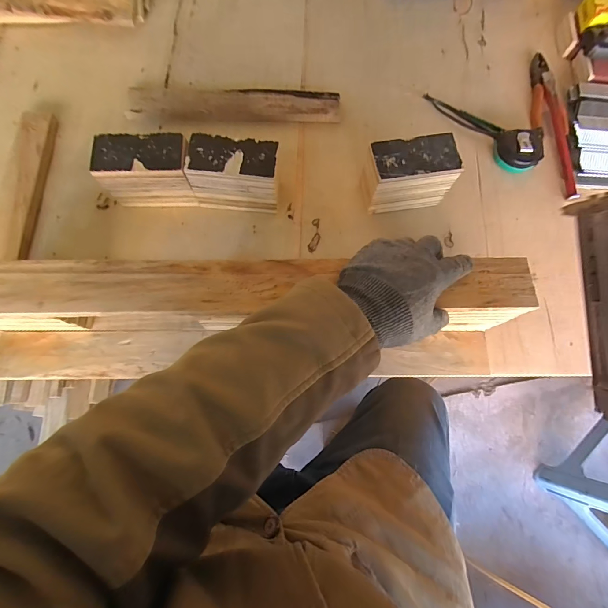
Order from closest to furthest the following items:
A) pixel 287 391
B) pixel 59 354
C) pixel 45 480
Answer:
1. pixel 45 480
2. pixel 287 391
3. pixel 59 354

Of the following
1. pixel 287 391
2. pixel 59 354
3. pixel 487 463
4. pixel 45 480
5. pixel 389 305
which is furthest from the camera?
pixel 487 463

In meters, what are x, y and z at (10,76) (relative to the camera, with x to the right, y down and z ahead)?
(-0.502, -0.389, 0.563)

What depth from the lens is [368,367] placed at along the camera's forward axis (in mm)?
278

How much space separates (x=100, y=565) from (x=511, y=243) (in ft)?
1.913

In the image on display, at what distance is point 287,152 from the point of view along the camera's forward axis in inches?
21.16

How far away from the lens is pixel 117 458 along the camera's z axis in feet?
0.602

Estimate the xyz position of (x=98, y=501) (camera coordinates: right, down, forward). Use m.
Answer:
(-0.107, 0.103, 0.171)

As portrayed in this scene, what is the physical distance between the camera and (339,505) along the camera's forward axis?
1.285ft

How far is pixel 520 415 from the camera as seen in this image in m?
1.009

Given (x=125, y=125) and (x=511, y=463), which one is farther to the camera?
(x=511, y=463)

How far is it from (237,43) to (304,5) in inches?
5.91

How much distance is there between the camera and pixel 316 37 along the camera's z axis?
0.595 m

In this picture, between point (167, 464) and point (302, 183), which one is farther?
point (302, 183)

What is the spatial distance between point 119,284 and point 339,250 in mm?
298

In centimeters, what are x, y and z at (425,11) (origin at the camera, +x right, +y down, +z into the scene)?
(22.7, -54.6, 61.4)

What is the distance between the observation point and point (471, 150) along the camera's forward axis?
0.544m

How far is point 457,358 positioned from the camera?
0.442 meters

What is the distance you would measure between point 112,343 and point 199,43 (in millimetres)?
544

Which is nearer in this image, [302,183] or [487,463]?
[302,183]

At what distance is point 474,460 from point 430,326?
87.6cm

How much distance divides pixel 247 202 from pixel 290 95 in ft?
0.701

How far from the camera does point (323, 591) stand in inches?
8.12
